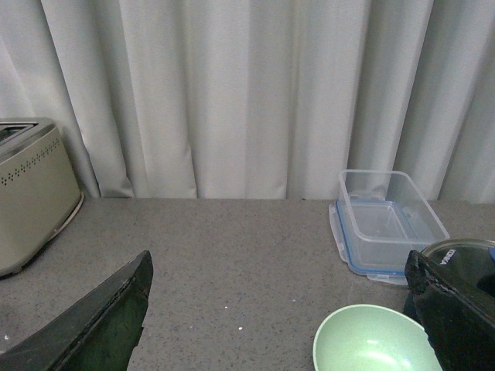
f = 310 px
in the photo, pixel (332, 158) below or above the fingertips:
above
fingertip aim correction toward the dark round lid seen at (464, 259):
right 25.5 centimeters, down 19.0 centimeters
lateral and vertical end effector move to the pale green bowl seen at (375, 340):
right 13.9 centimeters, down 25.7 centimeters
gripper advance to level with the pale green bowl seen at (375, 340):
14.2 centimeters
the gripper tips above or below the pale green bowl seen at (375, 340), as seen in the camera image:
above
